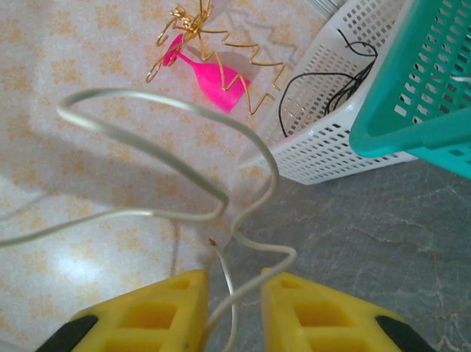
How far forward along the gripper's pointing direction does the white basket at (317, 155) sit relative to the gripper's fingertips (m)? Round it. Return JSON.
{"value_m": 0.24}
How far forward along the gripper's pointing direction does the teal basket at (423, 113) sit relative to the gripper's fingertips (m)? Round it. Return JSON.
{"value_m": 0.13}
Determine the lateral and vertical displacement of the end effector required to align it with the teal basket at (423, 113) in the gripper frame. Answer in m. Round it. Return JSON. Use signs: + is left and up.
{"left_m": -0.13, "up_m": 0.02}
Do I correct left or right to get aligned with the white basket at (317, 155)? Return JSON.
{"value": "right"}
